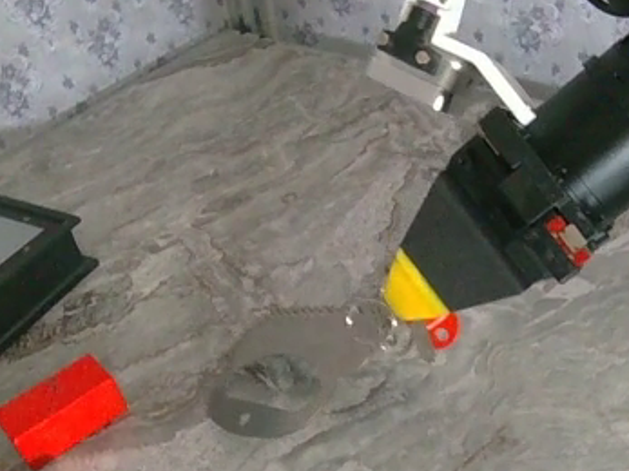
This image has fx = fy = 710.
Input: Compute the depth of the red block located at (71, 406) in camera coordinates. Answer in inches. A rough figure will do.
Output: 15 in
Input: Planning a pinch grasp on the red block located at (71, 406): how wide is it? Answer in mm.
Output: 40 mm
